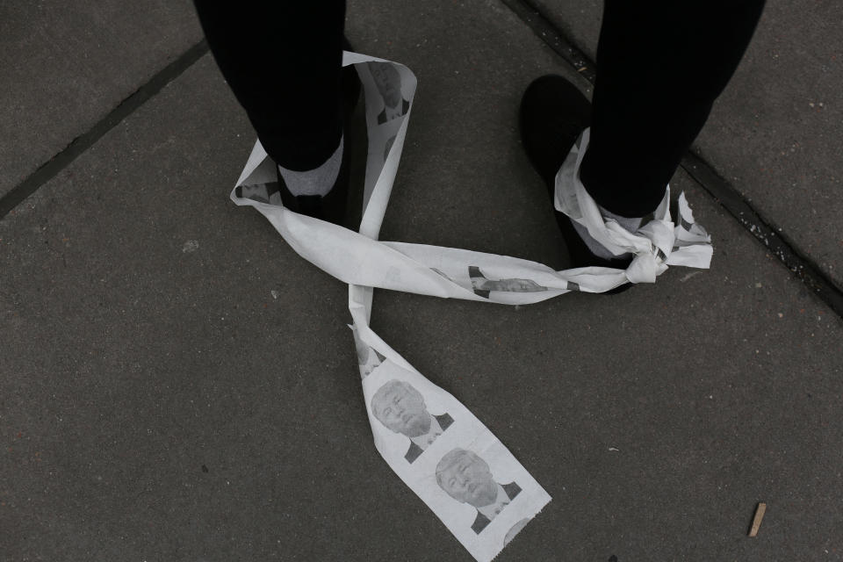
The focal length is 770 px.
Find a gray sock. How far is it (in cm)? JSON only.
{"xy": [597, 245], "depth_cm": 83.2}
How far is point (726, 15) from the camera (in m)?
0.542
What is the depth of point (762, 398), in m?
0.869
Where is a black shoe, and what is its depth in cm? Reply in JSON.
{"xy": [553, 147], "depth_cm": 88.8}
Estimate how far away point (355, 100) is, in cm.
91.6
